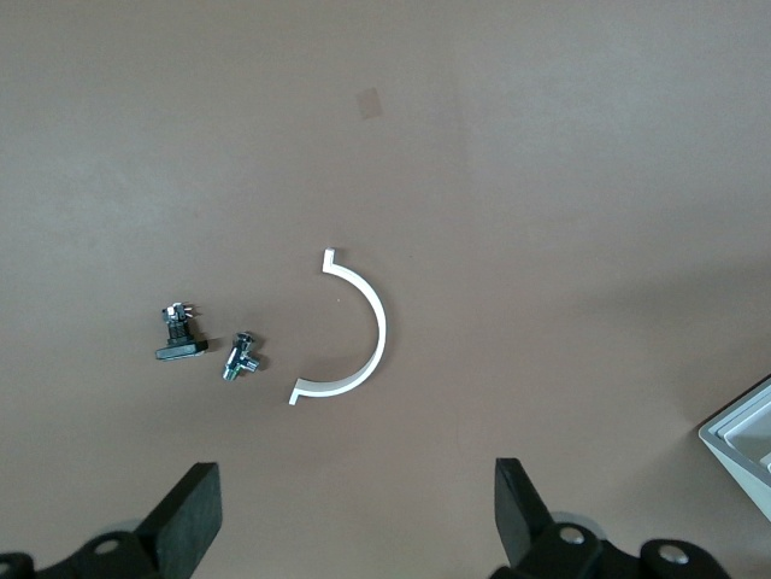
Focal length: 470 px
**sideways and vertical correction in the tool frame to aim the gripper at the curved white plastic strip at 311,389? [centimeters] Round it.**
Left by 8 cm, down by 9 cm

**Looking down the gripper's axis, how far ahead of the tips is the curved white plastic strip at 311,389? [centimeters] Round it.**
39 cm

